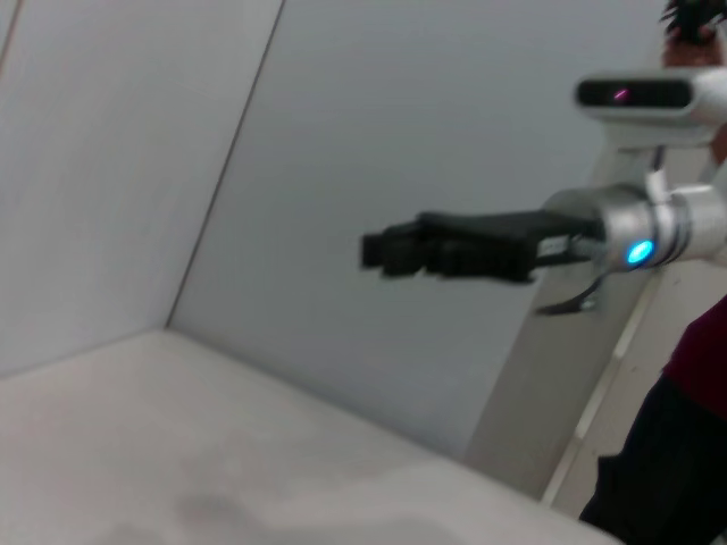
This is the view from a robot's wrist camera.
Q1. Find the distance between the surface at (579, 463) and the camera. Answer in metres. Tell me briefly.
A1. The surface at (579, 463) has a depth from the camera of 1.703 m.

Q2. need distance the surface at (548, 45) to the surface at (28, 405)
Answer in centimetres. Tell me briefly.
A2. From the surface at (548, 45) to the surface at (28, 405) it is 60.9 cm.

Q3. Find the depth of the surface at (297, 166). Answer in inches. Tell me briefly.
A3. Along the camera's viewing axis, the surface at (297, 166) is 31.0 in out.

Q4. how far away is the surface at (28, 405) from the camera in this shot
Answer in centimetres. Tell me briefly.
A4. Relative to the camera, the surface at (28, 405) sits at a depth of 55.7 cm.

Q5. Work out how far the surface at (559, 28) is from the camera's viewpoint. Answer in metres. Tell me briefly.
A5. The depth of the surface at (559, 28) is 0.739 m.

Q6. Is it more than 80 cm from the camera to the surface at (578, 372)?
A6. yes

